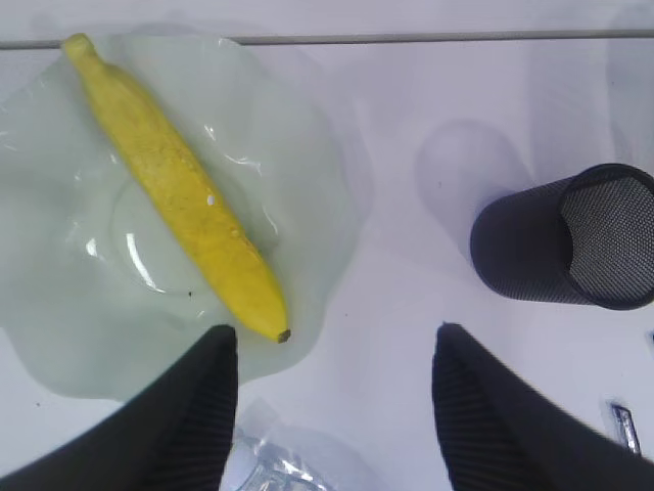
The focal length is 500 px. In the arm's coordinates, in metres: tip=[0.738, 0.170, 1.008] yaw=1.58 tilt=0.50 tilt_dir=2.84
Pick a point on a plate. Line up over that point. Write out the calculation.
Plate: pixel (105, 301)
Where the gripper would land: (281, 312)
Error right in the image ≈ -0.110 m
Error up in the image ≈ 0.005 m
Image right, in the arm's axes = (cos(yaw), sin(yaw)) = (cos(1.58), sin(1.58)) = (-0.009, 1.000)
Image up, in the arm's axes = (-sin(yaw), cos(yaw)) = (-1.000, -0.009)
Move = error right × image right + error up × image up = -0.110 × (-0.009, 1.000) + 0.005 × (-1.000, -0.009) = (-0.004, -0.110) m
Target = tip + move = (0.738, 0.170) + (-0.004, -0.110) = (0.734, 0.060) m
Distance to move = √((-0.004)² + (-0.110)²) = 0.110 m
Already lined up (within 0.02 m)? 0.110 ≥ 0.02, so no
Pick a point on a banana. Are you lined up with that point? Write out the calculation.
Banana: pixel (187, 199)
Where the gripper would land: (281, 312)
Error right in the image ≈ -0.057 m
Error up in the image ≈ 0.068 m
Image right, in the arm's axes = (cos(yaw), sin(yaw)) = (cos(1.58), sin(1.58)) = (-0.009, 1.000)
Image up, in the arm's axes = (-sin(yaw), cos(yaw)) = (-1.000, -0.009)
Move = error right × image right + error up × image up = -0.057 × (-0.009, 1.000) + 0.068 × (-1.000, -0.009) = (-0.067, -0.058) m
Target = tip + move = (0.738, 0.170) + (-0.067, -0.058) = (0.671, 0.112) m
Distance to move = √((-0.067)² + (-0.058)²) = 0.089 m
Lined up (within 0.02 m)? 0.089 ≥ 0.02, so no
